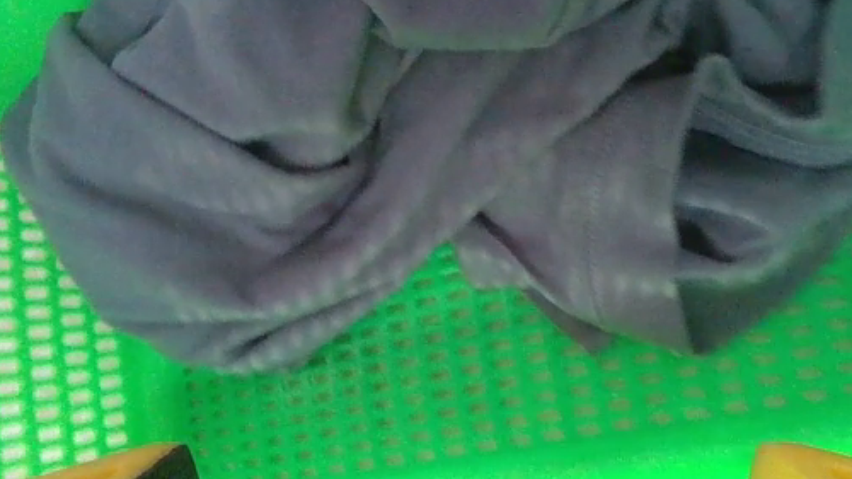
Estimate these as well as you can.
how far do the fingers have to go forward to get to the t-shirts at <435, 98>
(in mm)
123 mm.
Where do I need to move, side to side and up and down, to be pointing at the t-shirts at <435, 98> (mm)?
Left 10 mm; up 21 mm.
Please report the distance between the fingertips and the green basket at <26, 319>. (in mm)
212 mm.
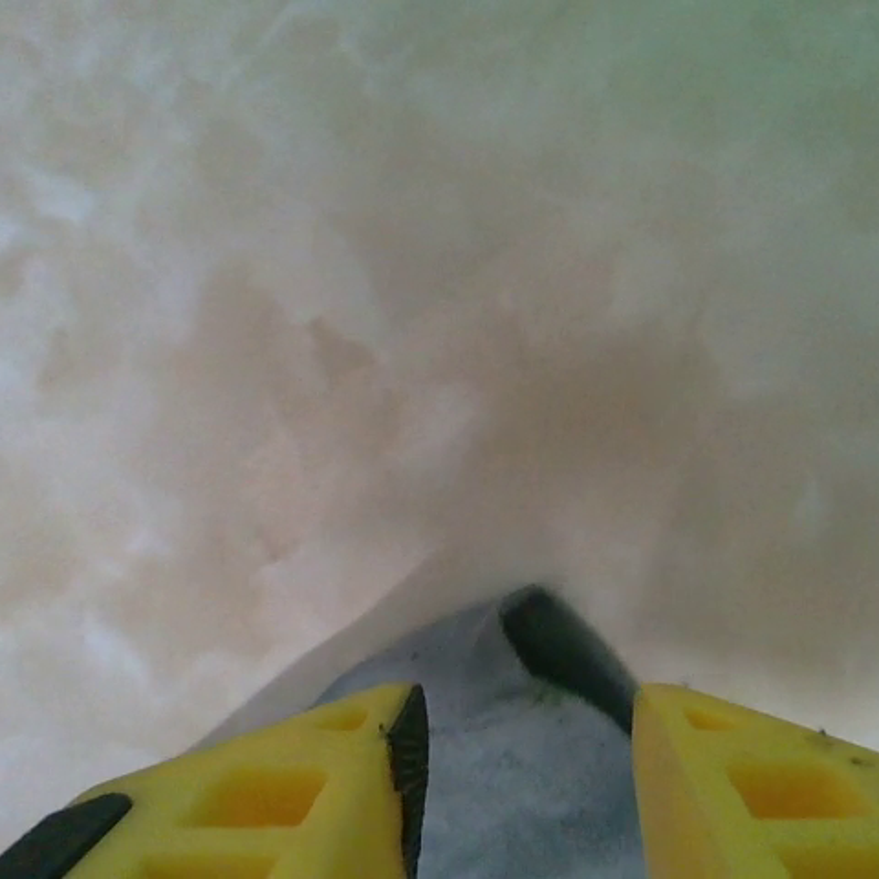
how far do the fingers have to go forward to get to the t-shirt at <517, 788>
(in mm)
8 mm.
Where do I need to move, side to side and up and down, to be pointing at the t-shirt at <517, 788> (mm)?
Left 2 mm; down 24 mm.
